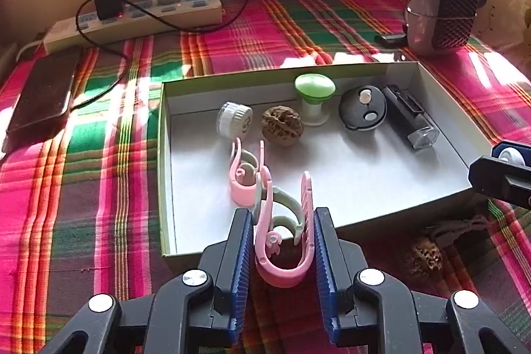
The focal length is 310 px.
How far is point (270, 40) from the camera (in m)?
0.358
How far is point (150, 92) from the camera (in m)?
0.277
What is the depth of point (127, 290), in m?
0.150
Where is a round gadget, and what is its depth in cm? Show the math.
Location: (363, 106)
Edge pixels: (338, 107), (386, 107)
Apparent size = 386 − 338 = 48 px
Real size ≈ 4.1 cm
Depth = focal length × real size ÷ apparent size = 310 × 4.1 ÷ 48 = 26.5 cm
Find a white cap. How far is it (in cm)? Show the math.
Location: (234, 121)
Edge pixels: (229, 138), (238, 104)
Apparent size = √((238 − 229)² + (138 − 104)²) = 35 px
Real size ≈ 2.5 cm
Depth = focal length × real size ÷ apparent size = 310 × 2.5 ÷ 35 = 22.1 cm
